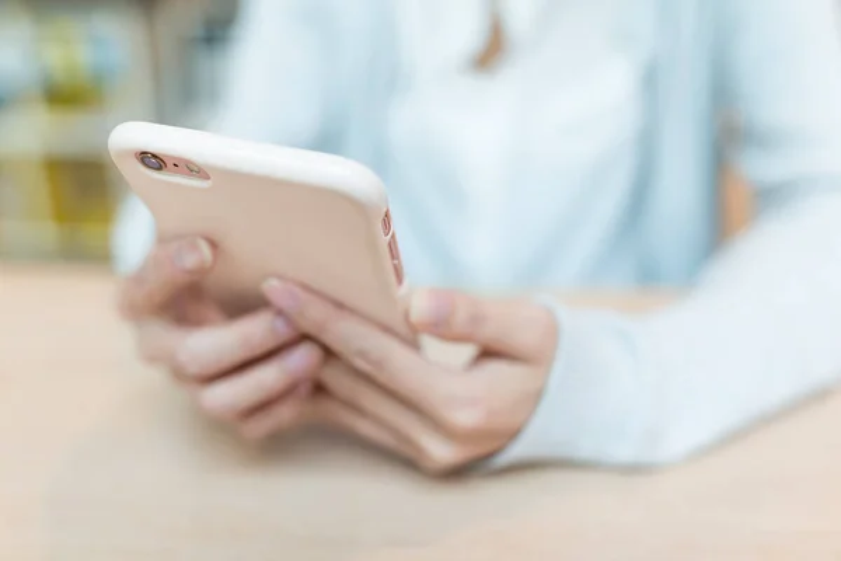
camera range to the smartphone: 353 mm.
